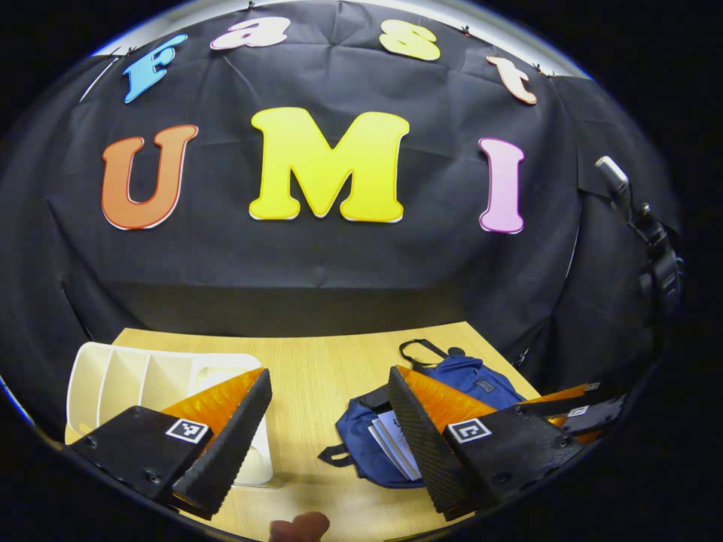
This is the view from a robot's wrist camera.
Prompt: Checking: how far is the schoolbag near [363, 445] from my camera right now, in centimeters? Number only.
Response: 28.8

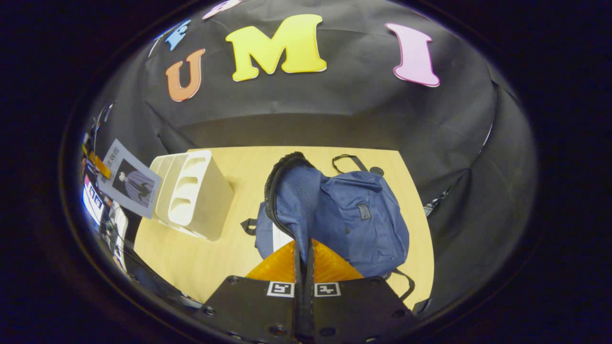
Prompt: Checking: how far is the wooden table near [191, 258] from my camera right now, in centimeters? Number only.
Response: 34.8

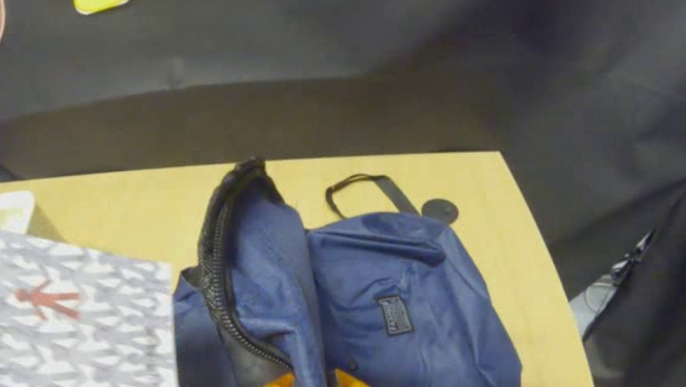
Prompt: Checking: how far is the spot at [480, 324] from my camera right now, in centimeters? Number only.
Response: 38.0

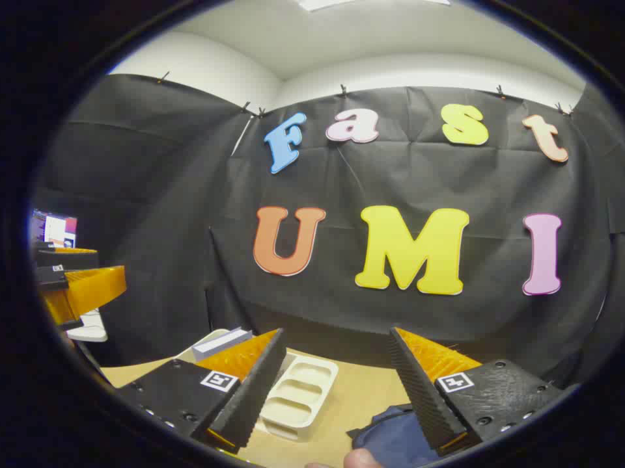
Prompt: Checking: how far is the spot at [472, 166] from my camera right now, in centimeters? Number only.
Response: 60.6

